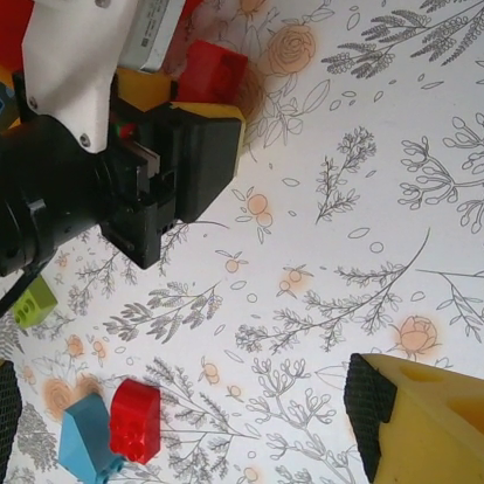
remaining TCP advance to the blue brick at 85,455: 15.2 cm
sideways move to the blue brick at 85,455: 6.6 cm to the left
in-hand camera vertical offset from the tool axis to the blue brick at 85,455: 23.3 cm down
